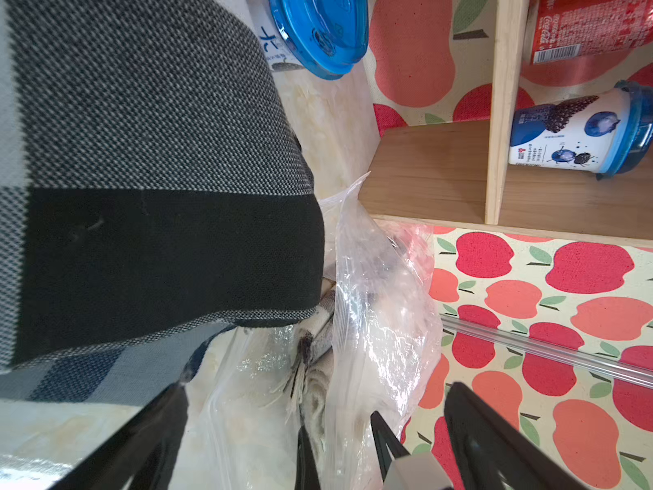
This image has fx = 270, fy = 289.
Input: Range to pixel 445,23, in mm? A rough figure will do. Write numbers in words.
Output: three hundred ninety-six millimetres
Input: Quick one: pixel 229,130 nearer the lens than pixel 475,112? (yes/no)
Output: yes
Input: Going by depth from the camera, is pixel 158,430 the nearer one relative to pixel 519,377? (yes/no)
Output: yes
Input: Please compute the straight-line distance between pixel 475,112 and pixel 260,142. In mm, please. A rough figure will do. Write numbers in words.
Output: four hundred sixty millimetres
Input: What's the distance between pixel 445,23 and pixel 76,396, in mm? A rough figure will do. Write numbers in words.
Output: five hundred fifty-four millimetres
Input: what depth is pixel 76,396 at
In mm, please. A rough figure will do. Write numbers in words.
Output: one hundred sixty-one millimetres
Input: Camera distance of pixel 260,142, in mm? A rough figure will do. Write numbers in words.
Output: one hundred forty-six millimetres
